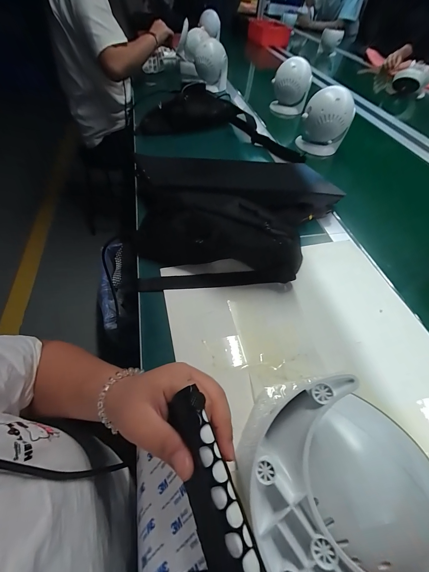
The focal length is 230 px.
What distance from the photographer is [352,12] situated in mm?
1763

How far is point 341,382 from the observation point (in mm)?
142

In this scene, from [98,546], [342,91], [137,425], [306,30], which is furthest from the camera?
[306,30]

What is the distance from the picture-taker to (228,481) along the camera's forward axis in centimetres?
13.6

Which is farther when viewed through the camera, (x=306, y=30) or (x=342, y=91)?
(x=306, y=30)

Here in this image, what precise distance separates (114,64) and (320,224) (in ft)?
3.377

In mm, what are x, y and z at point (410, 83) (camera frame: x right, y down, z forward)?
(806, -833, 963)

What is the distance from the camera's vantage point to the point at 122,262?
1.039 m

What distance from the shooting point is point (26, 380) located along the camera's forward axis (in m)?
0.257

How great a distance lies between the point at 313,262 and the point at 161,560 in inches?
15.63

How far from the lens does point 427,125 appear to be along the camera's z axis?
115.2 cm

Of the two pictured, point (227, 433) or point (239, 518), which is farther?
point (227, 433)

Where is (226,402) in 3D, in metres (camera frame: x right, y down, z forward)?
(0.009, 0.093, 0.186)

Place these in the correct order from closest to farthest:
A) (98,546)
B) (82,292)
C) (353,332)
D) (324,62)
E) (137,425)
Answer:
(137,425) < (98,546) < (353,332) < (82,292) < (324,62)

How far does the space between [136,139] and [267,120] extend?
1.655 feet

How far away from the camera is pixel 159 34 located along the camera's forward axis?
33.39 inches

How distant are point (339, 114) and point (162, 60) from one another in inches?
36.59

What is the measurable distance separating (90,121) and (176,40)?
1.572ft

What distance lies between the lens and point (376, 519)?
12.7cm

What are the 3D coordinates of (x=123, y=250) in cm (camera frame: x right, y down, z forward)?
(-40.3, -15.8, 103.2)

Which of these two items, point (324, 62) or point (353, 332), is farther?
point (324, 62)

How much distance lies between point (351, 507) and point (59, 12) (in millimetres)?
1343

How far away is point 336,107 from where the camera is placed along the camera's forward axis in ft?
1.827
